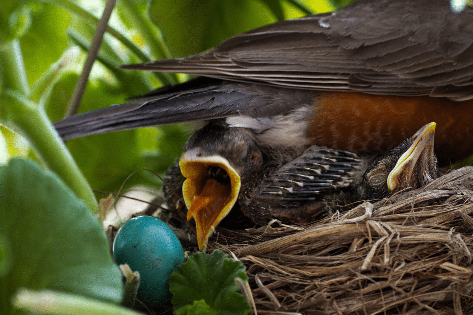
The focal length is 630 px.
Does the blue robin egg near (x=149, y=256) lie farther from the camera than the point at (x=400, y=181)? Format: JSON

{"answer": false}

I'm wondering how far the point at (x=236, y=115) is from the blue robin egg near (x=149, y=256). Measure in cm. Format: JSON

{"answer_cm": 7.7}

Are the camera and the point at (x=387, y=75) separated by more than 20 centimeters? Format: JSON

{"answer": true}

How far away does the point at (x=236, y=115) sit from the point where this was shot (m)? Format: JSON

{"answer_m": 0.245}

